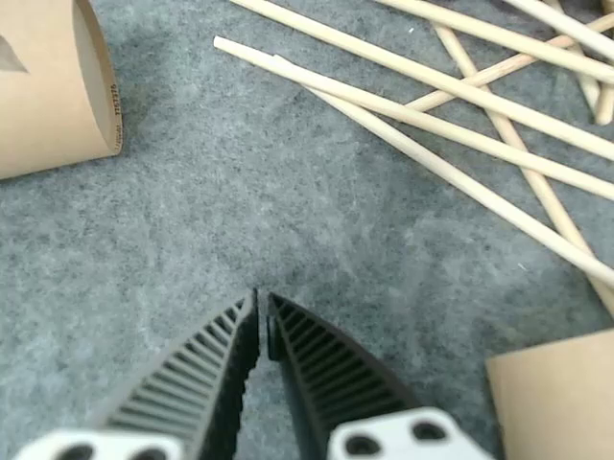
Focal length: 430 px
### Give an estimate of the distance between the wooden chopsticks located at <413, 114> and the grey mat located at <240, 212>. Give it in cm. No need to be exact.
Somewhere around 7 cm.

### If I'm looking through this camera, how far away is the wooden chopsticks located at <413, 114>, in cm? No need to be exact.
15 cm, roughly.

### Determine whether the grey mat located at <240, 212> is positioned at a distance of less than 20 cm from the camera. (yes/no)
Yes

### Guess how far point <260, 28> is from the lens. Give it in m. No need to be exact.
0.17 m or so.

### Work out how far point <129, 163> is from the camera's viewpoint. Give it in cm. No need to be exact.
Approximately 16 cm.

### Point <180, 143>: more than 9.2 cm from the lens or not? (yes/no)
Yes

